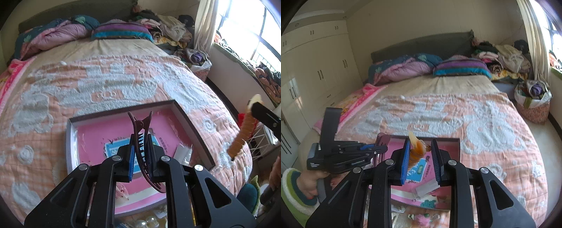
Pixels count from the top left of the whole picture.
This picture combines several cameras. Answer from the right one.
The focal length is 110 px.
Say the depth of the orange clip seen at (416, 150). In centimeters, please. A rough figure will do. 13 centimeters
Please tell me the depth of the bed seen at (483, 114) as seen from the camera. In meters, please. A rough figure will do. 0.45 meters
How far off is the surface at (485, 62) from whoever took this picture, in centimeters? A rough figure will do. 112 centimeters
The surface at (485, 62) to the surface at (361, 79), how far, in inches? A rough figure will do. 117 inches
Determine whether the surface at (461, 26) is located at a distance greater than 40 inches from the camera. yes
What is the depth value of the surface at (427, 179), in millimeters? 264 millimeters
